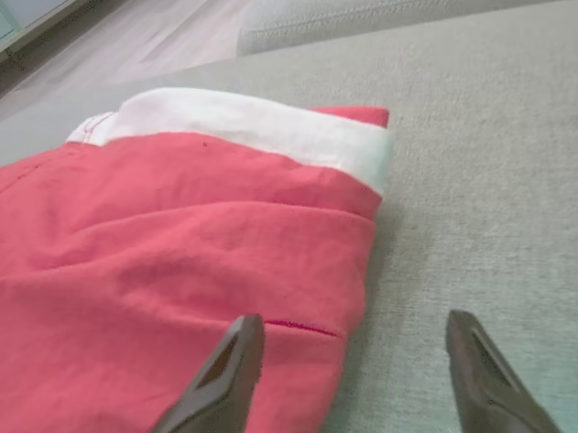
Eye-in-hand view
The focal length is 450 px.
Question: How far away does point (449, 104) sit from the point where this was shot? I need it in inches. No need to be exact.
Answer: Depth: 9 inches.

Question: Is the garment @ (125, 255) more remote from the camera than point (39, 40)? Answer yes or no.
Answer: no

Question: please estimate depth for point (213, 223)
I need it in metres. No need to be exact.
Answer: 0.14 metres from the camera.

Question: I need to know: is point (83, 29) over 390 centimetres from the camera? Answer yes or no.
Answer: no

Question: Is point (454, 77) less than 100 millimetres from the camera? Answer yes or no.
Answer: no

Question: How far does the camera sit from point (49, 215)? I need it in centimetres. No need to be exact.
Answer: About 18 centimetres from the camera.

